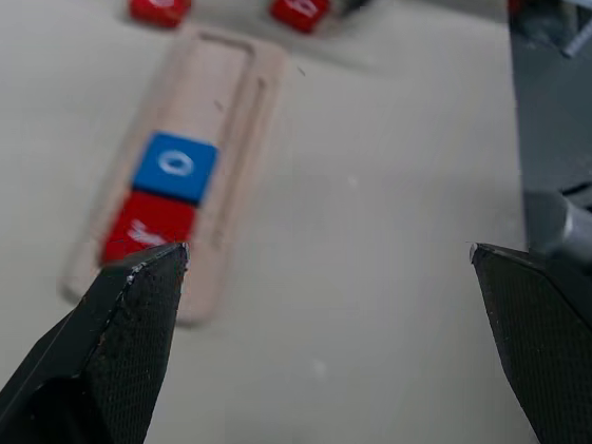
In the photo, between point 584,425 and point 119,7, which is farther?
point 119,7

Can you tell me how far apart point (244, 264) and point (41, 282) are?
0.256 feet

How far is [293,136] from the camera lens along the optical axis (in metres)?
0.215

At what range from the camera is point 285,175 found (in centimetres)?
20.3

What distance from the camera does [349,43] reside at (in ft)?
0.847

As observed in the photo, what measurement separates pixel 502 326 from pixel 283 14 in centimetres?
23.1

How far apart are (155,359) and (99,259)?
0.098 meters

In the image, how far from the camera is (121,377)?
65 mm

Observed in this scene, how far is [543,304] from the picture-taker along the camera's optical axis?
7.3cm

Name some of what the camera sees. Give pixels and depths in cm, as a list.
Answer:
- tray [225,99]: 21.5 cm

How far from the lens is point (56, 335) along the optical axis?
0.201ft

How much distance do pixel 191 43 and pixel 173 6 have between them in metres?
0.027

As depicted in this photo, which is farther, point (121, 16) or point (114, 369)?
point (121, 16)

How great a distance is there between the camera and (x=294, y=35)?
0.825 feet

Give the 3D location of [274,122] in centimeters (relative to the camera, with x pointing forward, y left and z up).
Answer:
(21.6, 1.1, 5.1)

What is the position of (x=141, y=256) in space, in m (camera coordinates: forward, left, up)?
(0.084, 0.031, -0.007)

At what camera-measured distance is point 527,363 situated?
7.9 centimetres

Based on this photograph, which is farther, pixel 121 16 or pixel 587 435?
pixel 121 16
